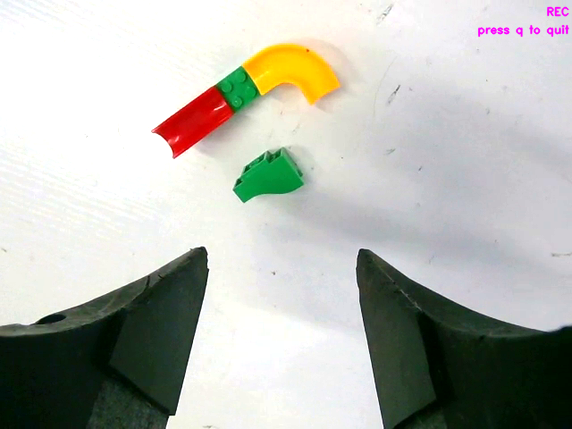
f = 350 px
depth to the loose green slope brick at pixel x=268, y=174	174 millimetres
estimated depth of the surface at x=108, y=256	211 millimetres
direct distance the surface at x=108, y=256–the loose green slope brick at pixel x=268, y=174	115 millimetres
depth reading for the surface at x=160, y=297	99 millimetres
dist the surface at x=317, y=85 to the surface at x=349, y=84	23 millimetres
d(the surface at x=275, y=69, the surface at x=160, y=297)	107 millimetres
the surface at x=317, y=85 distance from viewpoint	157 millimetres
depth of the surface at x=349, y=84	171 millimetres
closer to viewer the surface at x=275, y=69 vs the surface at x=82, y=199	the surface at x=275, y=69
